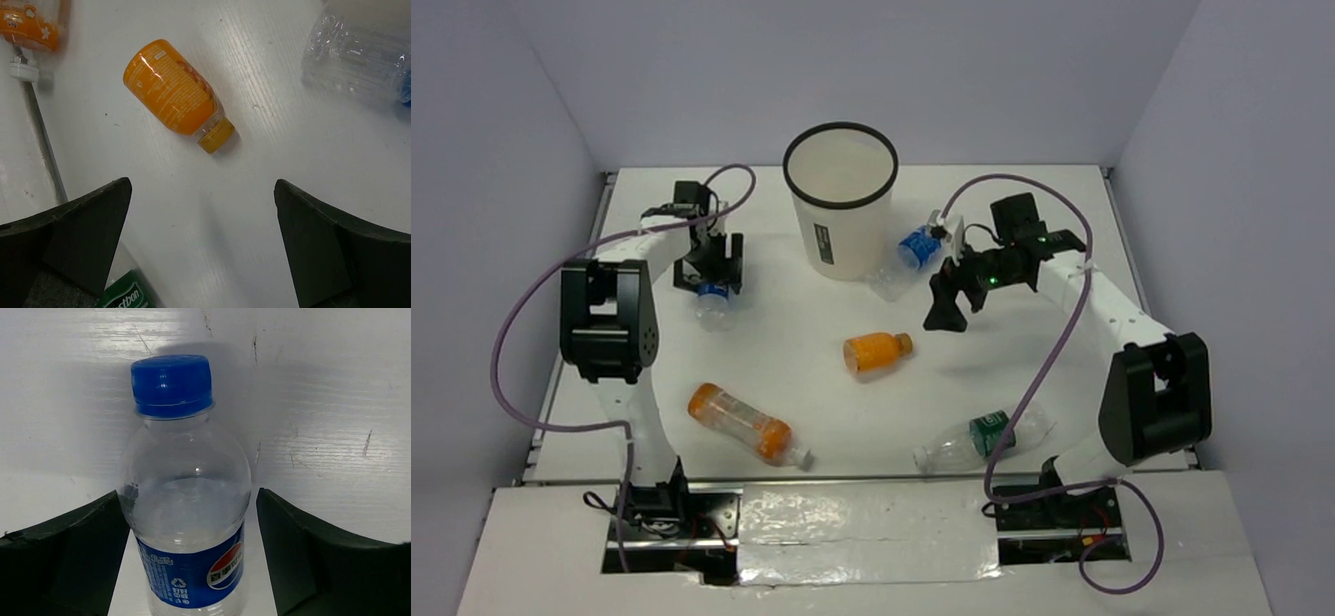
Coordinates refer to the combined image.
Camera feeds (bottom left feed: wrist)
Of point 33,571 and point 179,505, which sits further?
point 179,505

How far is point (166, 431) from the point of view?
0.406 feet

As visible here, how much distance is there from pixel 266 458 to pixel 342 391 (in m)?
0.054

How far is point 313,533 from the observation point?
8.0 centimetres

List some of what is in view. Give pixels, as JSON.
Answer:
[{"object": "clear blue-label bottle", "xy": [186, 520]}]

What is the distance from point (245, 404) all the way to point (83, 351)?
0.085 meters

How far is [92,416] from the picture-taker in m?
0.138

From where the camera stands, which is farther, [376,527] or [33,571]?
[376,527]

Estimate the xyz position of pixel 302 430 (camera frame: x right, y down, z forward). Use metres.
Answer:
(0.055, -0.019, 0.143)

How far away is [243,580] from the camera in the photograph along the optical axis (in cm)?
21.3

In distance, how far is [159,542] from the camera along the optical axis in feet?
0.360

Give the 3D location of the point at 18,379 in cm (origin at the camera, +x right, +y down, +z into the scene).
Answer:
(-9.6, -4.3, 12.7)

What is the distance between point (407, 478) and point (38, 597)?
0.201 m

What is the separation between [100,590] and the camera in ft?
0.337

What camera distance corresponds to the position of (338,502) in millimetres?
171

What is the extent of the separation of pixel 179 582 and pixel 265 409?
0.098 m

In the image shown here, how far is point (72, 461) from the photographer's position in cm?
15.2

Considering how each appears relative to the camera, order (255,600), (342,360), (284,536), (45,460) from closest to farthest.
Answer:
(284,536) → (342,360) → (45,460) → (255,600)
